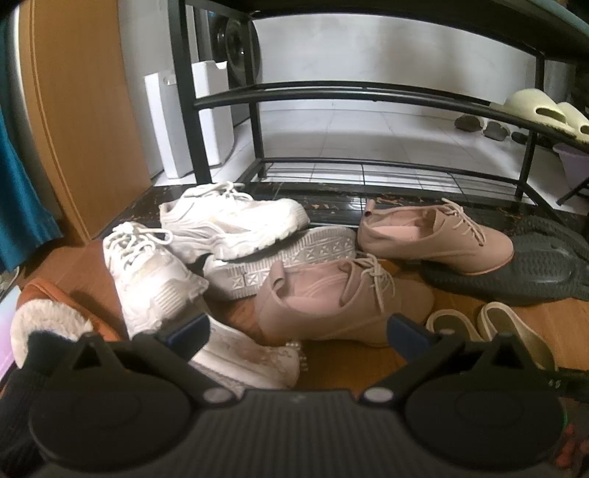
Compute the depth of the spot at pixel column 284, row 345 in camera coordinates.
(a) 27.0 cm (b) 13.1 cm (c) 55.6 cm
(a) 27.0 cm
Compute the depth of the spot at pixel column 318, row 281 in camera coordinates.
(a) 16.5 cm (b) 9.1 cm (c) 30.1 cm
(c) 30.1 cm
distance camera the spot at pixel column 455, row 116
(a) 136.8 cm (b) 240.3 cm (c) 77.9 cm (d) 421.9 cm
(a) 136.8 cm
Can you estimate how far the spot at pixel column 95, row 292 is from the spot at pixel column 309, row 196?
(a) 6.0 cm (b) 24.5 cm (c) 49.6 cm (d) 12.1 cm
(c) 49.6 cm
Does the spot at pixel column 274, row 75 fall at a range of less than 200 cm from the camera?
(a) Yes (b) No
(a) Yes
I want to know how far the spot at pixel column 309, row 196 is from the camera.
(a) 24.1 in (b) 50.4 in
(a) 24.1 in
